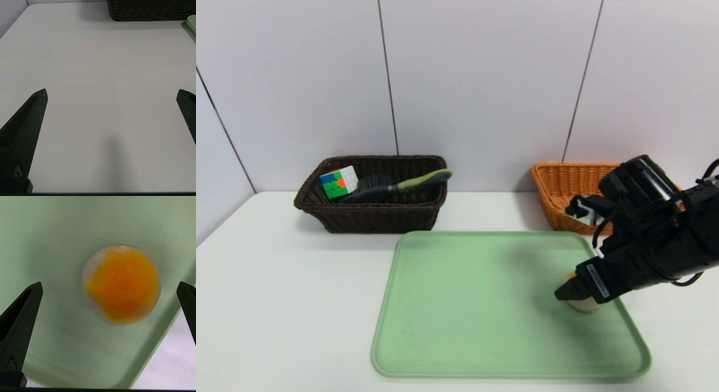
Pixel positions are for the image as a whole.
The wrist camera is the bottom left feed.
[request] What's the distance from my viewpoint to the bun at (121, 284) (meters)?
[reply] 0.122
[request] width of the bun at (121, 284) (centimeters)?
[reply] 5.8
